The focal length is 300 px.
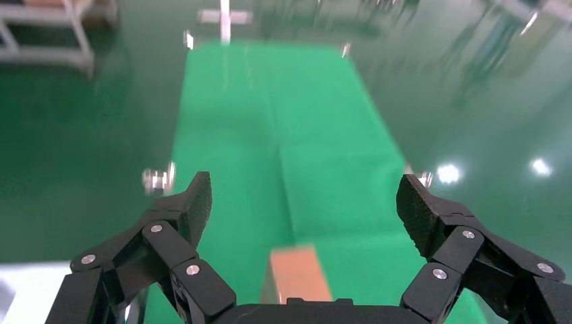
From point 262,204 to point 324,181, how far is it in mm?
148

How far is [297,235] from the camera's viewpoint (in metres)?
0.57

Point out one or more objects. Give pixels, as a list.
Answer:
- box (296, 273)

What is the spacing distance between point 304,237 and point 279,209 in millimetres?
79

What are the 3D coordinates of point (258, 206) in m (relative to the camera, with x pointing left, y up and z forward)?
(0.062, -0.085, 0.609)

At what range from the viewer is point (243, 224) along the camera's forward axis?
1.903 ft

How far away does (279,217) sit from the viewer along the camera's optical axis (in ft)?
1.96

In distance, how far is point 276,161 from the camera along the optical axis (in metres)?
0.69

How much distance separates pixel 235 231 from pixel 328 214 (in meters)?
0.19

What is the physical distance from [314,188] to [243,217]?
166mm

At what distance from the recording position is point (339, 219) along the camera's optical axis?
601mm

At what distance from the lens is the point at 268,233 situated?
1.886 feet

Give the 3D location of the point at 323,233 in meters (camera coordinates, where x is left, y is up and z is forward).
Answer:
(-0.070, -0.135, 0.578)

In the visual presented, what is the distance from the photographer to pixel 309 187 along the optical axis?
644 millimetres

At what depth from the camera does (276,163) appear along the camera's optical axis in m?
0.69
